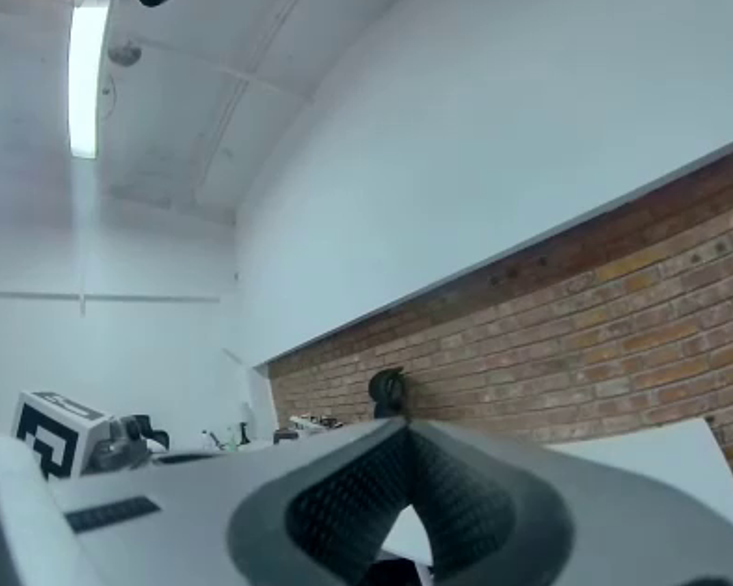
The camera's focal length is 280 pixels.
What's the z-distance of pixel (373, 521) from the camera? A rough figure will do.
roughly 3 in
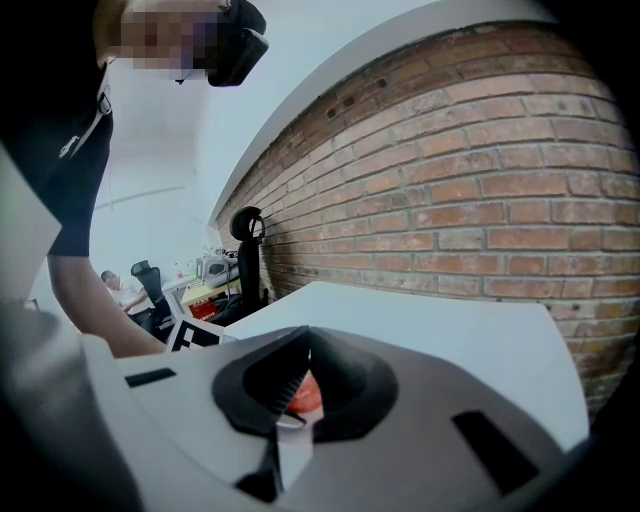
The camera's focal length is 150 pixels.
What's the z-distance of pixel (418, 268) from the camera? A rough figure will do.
roughly 14 in
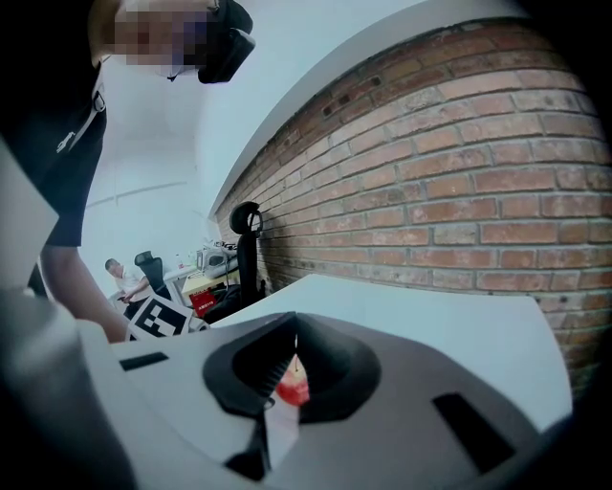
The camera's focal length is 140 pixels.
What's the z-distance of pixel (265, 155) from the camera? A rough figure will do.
roughly 27 in
